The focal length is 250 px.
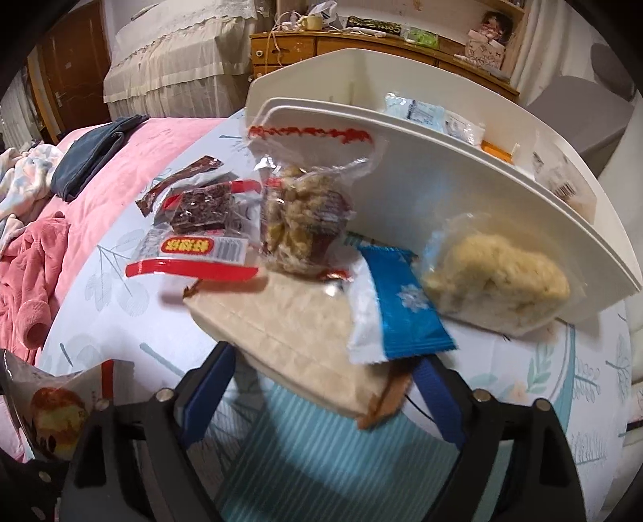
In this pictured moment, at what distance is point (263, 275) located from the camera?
130mm

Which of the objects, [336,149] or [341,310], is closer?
[336,149]

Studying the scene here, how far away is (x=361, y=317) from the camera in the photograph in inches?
4.07

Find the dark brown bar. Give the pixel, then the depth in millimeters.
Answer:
[183, 173], 178 millimeters

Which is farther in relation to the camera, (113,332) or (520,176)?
(113,332)

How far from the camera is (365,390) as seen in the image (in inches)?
4.05

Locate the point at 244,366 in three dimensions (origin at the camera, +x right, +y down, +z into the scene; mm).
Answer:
(-42, 47, 120)

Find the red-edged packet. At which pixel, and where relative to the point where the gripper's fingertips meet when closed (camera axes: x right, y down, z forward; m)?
(192, 257), offset (-0.070, -0.047, -0.011)

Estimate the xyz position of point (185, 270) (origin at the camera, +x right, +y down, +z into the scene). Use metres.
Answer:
(-0.071, -0.004, 0.114)

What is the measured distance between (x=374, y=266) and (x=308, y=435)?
92mm

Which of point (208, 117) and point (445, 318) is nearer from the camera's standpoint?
point (445, 318)

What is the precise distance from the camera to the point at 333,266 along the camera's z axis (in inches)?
4.95

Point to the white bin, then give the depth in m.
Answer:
[442, 177], 0.093 m

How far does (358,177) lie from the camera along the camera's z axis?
113mm

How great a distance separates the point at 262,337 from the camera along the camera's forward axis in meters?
0.11

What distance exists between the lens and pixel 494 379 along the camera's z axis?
117 mm

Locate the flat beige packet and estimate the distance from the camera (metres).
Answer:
(293,341), 0.114 metres

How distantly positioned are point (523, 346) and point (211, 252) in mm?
213

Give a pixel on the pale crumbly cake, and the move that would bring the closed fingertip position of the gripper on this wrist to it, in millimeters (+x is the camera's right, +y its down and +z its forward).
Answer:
[498,281], offset (82, -34, -35)

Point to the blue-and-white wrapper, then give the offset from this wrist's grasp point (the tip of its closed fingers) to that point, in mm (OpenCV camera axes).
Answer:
(402,313), offset (34, -20, -26)

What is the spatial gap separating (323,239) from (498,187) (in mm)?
86

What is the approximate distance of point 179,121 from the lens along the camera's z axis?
0.52 m

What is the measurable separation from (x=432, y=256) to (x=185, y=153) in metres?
0.27
